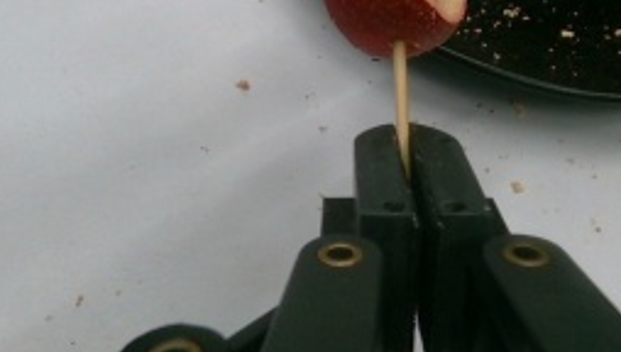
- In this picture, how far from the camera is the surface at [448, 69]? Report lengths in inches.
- 7.7 inches
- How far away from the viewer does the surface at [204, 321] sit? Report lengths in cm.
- 13.6 centimetres
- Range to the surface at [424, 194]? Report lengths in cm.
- 8.4 centimetres
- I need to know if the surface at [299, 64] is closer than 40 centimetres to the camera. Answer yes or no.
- Yes
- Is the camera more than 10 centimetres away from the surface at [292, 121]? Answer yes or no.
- Yes
